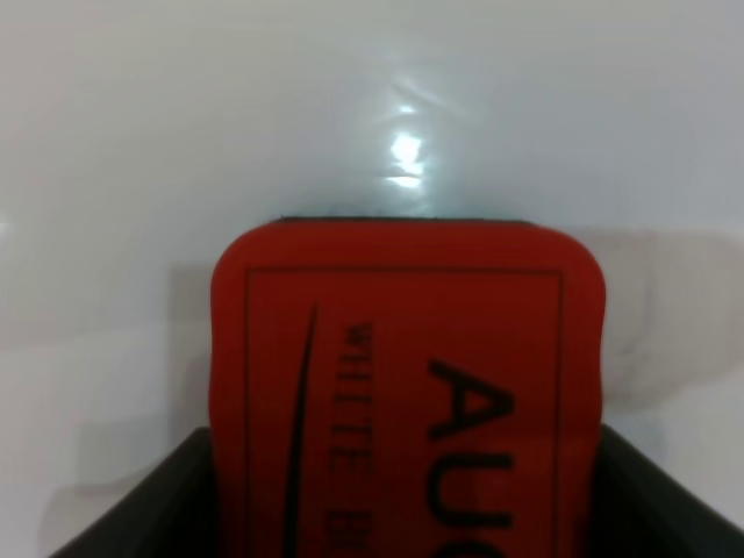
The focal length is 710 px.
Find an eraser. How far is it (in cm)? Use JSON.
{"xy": [408, 348], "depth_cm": 9.0}
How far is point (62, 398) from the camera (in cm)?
12.0
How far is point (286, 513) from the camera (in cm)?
9.2
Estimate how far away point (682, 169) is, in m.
0.117
